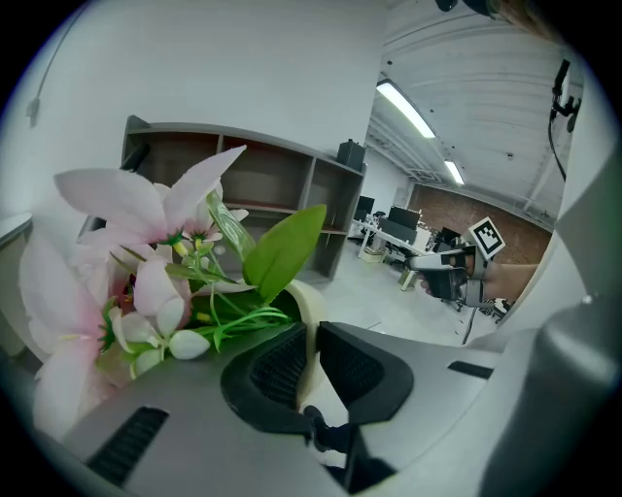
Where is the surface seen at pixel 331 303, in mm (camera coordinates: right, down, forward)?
(89, 238, 618)

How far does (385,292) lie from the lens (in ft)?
6.761

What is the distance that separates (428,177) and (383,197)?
1.672m

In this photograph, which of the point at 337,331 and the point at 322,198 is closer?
the point at 337,331

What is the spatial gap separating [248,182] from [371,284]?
2216mm

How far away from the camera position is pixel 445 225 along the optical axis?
3.421 metres

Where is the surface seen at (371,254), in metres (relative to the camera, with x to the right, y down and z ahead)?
(1.240, 0.113, 2.902)

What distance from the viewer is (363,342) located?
0.074 meters

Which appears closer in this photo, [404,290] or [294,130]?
[294,130]

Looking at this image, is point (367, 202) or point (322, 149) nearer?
point (322, 149)

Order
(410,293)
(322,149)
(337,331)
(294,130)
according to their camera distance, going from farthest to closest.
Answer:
(410,293) → (322,149) → (294,130) → (337,331)

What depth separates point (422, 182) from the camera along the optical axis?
13.000 ft

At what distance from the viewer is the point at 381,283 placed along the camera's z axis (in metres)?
2.272

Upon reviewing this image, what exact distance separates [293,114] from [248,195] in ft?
1.291

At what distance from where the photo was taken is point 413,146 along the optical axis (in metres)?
2.387

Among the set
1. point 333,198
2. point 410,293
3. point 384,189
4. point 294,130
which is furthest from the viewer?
point 384,189

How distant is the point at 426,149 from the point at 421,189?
82.98 inches

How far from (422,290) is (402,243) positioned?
106.6 cm

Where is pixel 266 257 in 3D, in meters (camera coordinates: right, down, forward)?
(-0.032, 0.006, 0.102)

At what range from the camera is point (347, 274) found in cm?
236.3

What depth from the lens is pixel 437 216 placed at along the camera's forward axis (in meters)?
3.620

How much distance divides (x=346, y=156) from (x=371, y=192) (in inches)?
147.91

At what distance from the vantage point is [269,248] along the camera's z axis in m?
0.102
